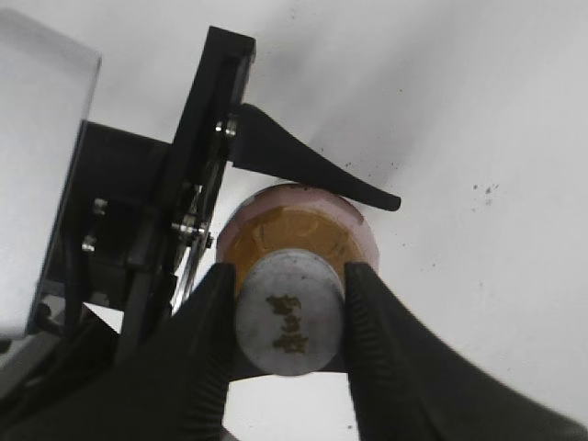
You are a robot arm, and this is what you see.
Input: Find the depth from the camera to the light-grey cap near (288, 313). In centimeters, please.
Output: about 11.0 centimetres
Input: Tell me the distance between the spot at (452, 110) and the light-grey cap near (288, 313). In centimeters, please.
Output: about 25.1 centimetres
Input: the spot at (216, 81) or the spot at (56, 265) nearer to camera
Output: the spot at (56, 265)
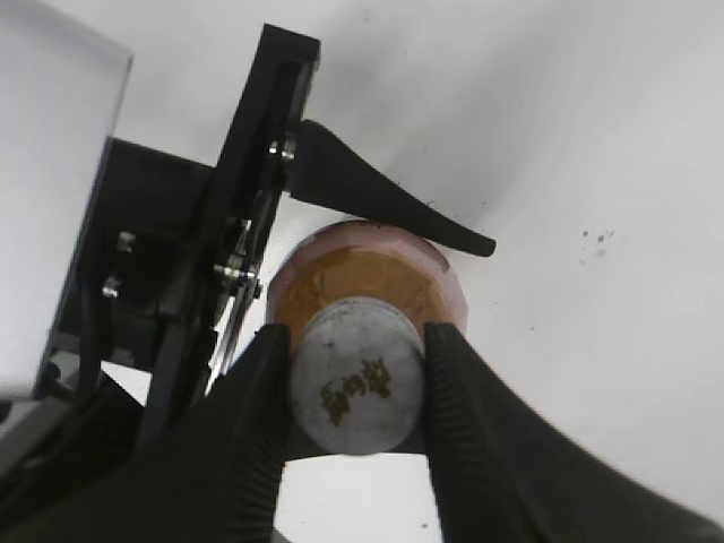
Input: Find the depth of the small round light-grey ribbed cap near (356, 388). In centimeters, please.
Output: about 10.9 centimetres
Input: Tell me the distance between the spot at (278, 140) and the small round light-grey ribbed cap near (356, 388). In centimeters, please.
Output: about 8.6 centimetres
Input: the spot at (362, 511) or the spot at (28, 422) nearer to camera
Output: the spot at (362, 511)
